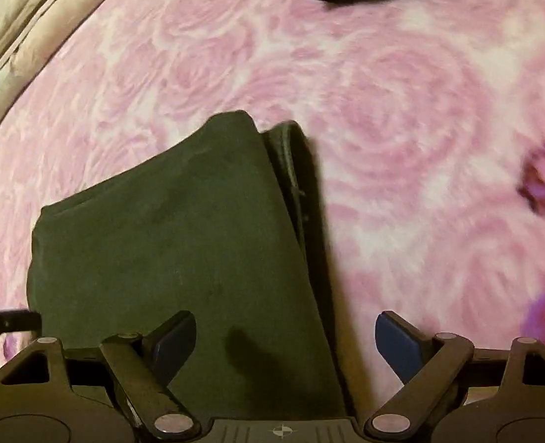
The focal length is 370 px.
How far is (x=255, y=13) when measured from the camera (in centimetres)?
31.7

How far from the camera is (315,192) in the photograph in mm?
225

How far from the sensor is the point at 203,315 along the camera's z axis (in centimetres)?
19.1

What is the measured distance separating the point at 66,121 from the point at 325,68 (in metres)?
0.427

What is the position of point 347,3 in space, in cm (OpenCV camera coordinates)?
(6.0, -17.9, 26.0)

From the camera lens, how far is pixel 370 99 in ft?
0.740

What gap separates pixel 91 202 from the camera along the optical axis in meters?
0.274

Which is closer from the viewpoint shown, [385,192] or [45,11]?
[385,192]

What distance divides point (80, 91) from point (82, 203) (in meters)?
0.304

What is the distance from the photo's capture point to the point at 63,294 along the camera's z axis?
278mm

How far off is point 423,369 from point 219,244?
14.2 centimetres

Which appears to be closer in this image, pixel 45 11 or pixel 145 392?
pixel 145 392

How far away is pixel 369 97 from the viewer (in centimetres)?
22.6

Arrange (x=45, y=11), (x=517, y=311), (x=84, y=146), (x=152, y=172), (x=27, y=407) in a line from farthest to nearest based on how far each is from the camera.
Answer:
(x=45, y=11) > (x=84, y=146) > (x=152, y=172) > (x=517, y=311) > (x=27, y=407)

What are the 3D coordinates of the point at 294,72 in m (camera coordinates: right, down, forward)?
(0.016, -0.115, 0.267)

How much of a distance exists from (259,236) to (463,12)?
0.211 metres

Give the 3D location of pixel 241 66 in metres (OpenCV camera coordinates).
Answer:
(-0.028, -0.135, 0.301)

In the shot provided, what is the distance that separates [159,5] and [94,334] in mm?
432

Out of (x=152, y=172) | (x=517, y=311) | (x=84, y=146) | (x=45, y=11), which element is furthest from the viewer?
(x=45, y=11)

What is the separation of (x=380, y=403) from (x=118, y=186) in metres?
0.229

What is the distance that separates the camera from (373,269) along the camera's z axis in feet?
0.642

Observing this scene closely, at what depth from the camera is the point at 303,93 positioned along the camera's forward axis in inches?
10.09

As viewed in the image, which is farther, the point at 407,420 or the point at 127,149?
the point at 127,149
